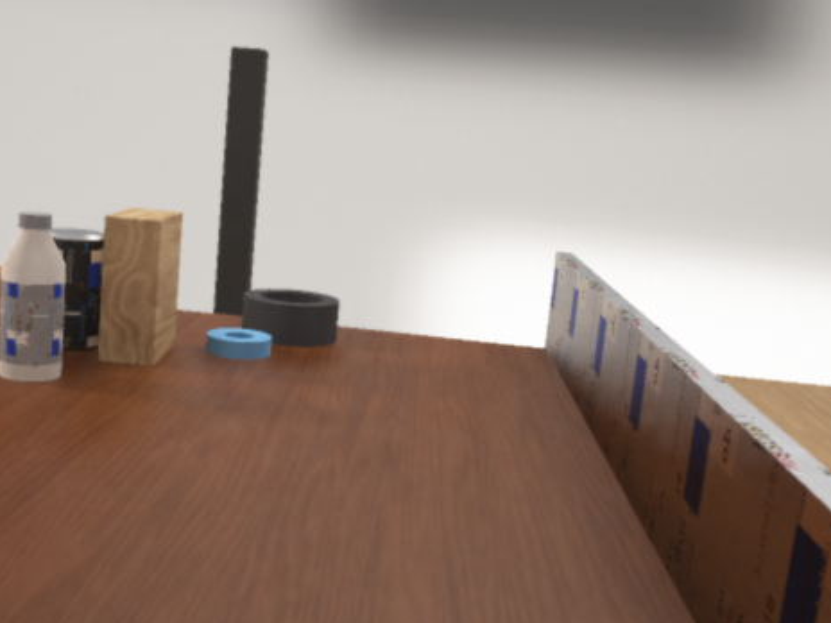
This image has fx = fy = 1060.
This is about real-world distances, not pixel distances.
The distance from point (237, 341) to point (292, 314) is 4 inches.
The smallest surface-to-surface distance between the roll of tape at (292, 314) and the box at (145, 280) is 4 inches.
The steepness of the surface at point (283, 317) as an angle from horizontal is 90 degrees.
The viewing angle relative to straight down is 80 degrees.
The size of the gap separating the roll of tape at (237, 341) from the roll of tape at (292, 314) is 1 inch.
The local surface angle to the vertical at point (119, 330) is 0 degrees.
